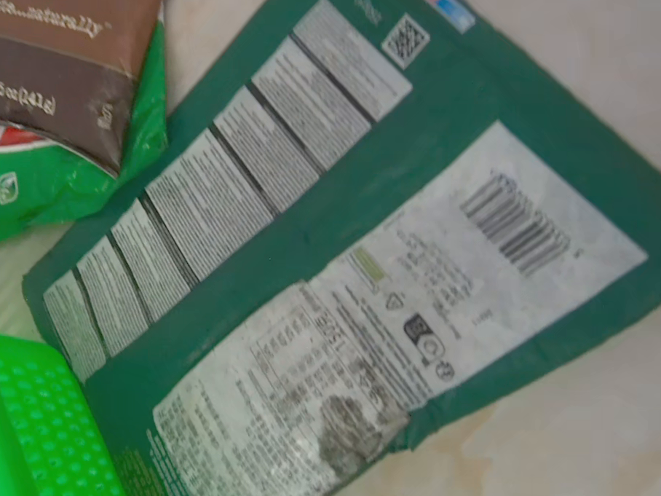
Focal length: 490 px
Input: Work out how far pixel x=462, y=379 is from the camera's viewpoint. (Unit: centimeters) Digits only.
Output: 20.0
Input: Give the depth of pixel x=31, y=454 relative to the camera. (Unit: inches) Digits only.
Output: 6.5
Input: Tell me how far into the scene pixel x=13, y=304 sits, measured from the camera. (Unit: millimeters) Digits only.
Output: 267
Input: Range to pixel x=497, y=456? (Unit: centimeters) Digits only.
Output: 19.7
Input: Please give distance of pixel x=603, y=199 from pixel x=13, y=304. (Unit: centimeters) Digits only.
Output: 29.7
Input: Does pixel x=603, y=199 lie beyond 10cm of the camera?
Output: yes
